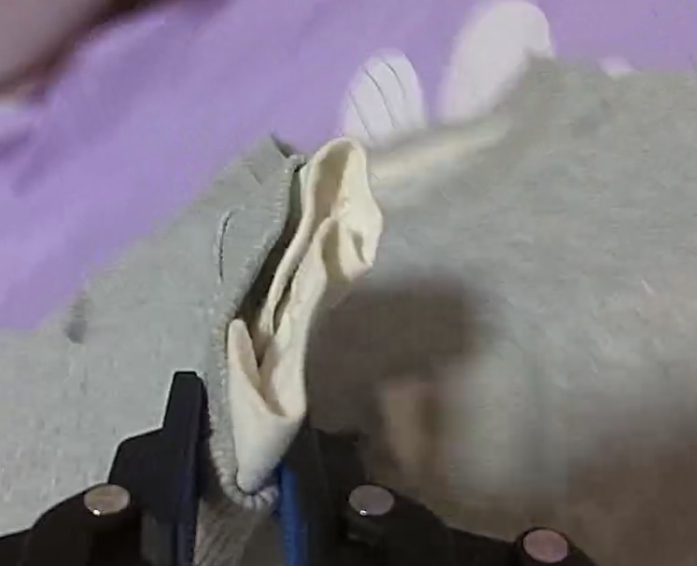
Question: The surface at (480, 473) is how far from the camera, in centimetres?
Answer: 16.4 cm

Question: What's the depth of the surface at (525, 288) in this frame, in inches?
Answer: 7.7 in

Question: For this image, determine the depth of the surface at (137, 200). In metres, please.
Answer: 0.338 m

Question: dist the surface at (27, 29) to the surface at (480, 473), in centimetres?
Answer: 40.7 cm

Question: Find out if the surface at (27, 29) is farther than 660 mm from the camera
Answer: no

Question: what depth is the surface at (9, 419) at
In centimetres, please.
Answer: 26.7 cm

